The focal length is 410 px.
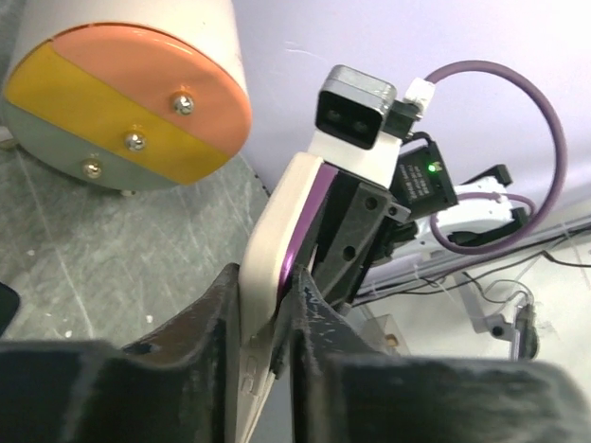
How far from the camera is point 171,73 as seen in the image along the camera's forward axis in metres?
0.366

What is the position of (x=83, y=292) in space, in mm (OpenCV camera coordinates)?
(-241, 81, 456)

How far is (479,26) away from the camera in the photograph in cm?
69.7

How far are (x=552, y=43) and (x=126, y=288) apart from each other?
772mm

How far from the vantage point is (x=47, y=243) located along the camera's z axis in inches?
17.40

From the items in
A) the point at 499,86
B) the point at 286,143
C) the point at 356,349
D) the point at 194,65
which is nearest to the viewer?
the point at 356,349

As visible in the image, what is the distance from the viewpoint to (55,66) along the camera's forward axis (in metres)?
0.340

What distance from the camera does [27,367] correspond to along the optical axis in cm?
3.3

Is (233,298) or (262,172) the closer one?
(233,298)

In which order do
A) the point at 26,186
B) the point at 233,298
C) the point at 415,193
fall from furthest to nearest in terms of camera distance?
the point at 26,186, the point at 415,193, the point at 233,298

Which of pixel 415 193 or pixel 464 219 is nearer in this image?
pixel 415 193

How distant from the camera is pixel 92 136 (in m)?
0.414

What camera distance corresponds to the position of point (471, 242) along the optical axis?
1.846 feet

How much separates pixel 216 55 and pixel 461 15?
1.663 ft

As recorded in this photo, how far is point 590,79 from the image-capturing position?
28.04 inches

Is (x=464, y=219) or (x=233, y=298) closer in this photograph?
(x=233, y=298)

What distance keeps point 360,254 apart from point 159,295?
376 millimetres

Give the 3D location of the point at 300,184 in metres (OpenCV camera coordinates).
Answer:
(0.002, -0.015, 0.162)

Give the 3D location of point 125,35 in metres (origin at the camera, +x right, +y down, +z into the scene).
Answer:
(-0.139, -0.152, 0.329)

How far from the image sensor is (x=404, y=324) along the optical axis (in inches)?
50.25

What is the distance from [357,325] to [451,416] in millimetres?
1006

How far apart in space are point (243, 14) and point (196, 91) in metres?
0.457

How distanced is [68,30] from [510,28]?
0.677 m
